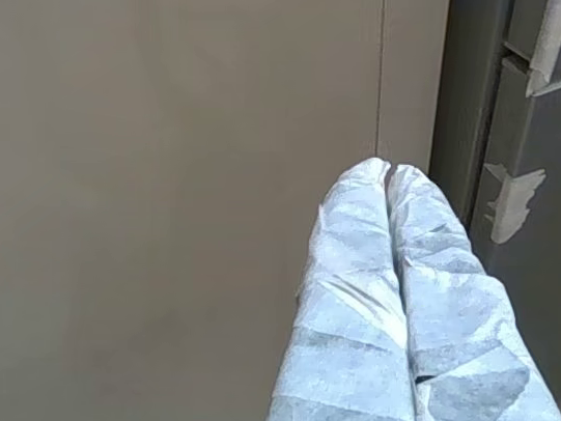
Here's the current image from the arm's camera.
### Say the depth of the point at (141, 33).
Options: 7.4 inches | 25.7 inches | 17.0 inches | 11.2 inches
17.0 inches

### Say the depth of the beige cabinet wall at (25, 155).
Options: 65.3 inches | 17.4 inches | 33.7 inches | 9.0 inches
17.4 inches

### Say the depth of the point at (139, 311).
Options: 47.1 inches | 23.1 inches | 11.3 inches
23.1 inches

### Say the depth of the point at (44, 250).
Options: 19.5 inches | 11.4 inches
19.5 inches

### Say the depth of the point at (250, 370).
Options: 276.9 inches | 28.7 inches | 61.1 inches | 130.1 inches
28.7 inches

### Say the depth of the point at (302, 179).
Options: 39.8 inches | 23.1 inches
23.1 inches

